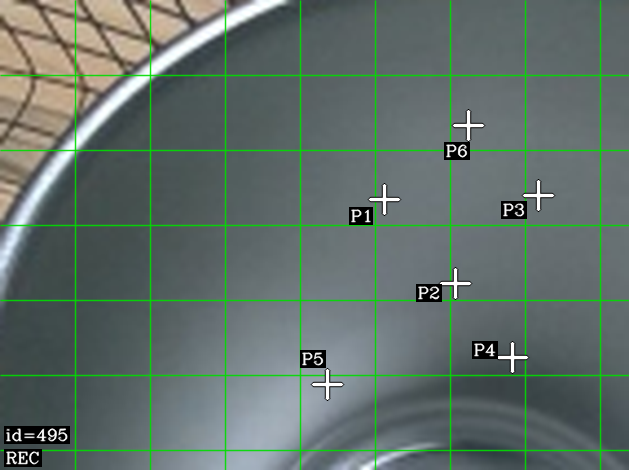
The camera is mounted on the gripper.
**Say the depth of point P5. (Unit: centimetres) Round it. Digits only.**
11

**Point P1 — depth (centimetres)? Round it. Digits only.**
10

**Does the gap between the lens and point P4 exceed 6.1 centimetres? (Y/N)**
Y

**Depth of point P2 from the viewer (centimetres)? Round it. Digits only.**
10

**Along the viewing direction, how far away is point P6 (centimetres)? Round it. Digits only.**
9

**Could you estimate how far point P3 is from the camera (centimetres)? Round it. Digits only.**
9

